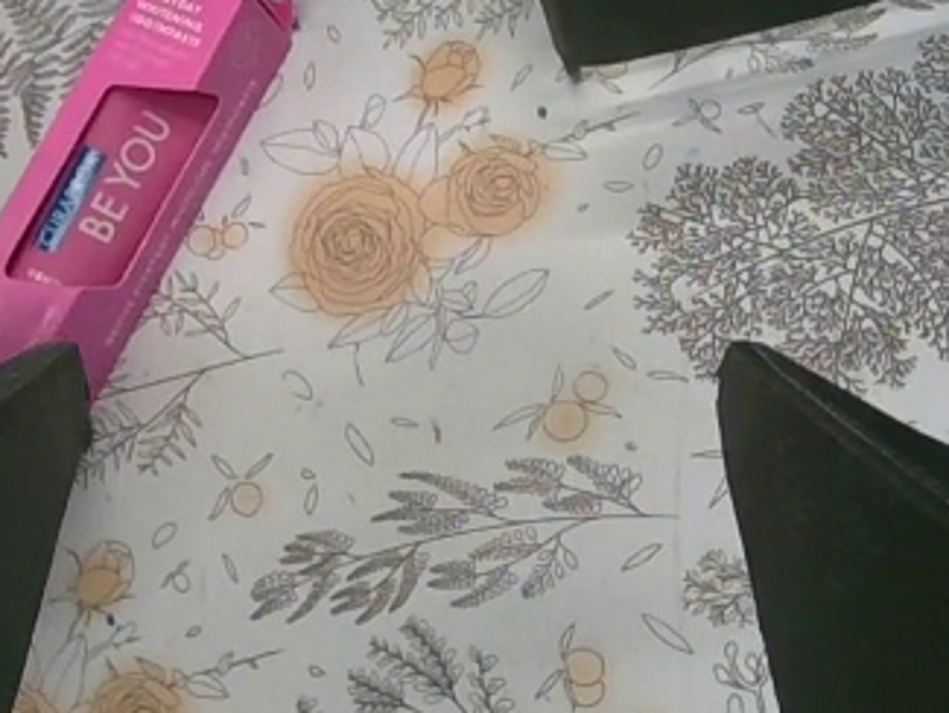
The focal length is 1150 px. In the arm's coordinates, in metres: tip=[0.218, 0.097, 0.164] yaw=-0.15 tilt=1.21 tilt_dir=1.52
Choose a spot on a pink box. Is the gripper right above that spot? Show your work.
Pink box: pixel (77, 249)
Where the gripper would land: (567, 491)
Gap right in the image ≈ -0.128 m
Gap up in the image ≈ 0.067 m
Image right, in the arm's axes = (cos(yaw), sin(yaw)) = (cos(-0.15), sin(-0.15)) = (0.989, -0.149)
Image up, in the arm's axes = (-sin(yaw), cos(yaw)) = (0.149, 0.989)
Move = gap right · image right + gap up · image up = -0.128 · (0.989, -0.149) + 0.067 · (0.149, 0.989) = (-0.117, 0.085) m
Target = tip + move = (0.218, 0.097) + (-0.117, 0.085) = (0.101, 0.182) m
Length of the move = √((-0.117)² + 0.085²) = 0.145 m
Lined up (within 0.02 m)? 0.145 ≥ 0.02, so no
